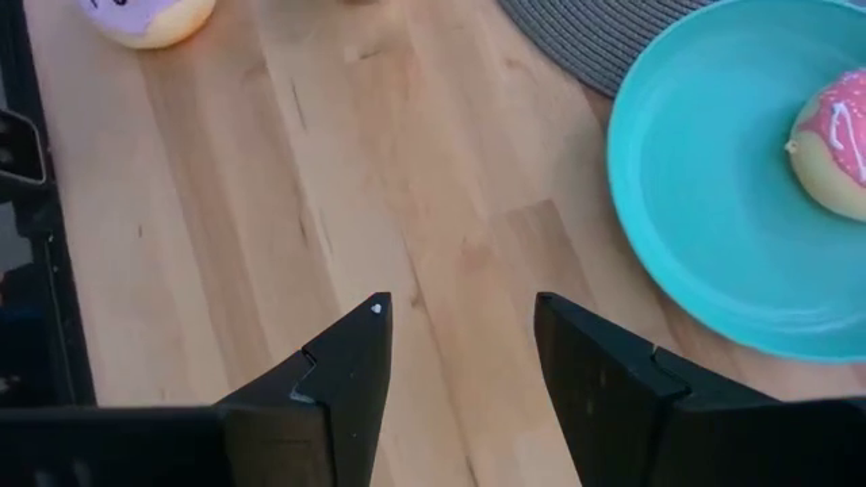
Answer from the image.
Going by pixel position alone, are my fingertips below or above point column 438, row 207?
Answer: Below
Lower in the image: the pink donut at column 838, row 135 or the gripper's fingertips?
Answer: The gripper's fingertips
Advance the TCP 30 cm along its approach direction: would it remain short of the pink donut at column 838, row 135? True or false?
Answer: False
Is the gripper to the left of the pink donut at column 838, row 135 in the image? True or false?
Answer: True
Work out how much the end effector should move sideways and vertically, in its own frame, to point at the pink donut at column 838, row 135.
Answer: 19.3 cm to the right; 2.9 cm up
